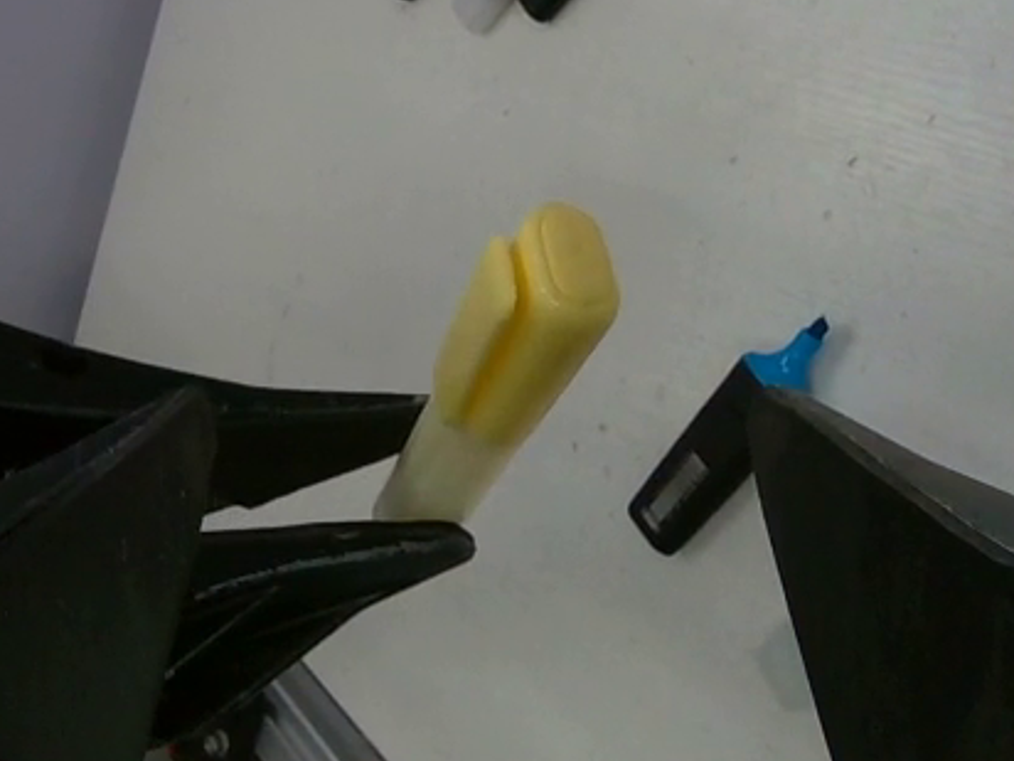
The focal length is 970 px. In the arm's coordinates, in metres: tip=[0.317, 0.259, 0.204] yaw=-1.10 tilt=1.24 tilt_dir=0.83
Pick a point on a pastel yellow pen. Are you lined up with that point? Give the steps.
Pastel yellow pen: pixel (537, 309)
Going straight down, the gripper lands at: (494, 368)
Gap right in the picture ≈ 0.014 m
Gap up in the picture ≈ 0.008 m
Picture right, in the arm's axes = (cos(yaw), sin(yaw)) = (cos(-1.10), sin(-1.10)) = (0.454, -0.891)
Picture up, in the arm's axes = (-sin(yaw), cos(yaw)) = (0.891, 0.454)
Move = gap right * picture right + gap up * picture up = 0.014 * (0.454, -0.891) + 0.008 * (0.891, 0.454) = (0.013, -0.009) m
New position = tip + move = (0.317, 0.259) + (0.013, -0.009) = (0.330, 0.250) m
Distance to move = sqrt(0.013^2 + (-0.009)^2) = 0.016 m
Lined up (within 0.02 m)? 0.016 < 0.02, so yes
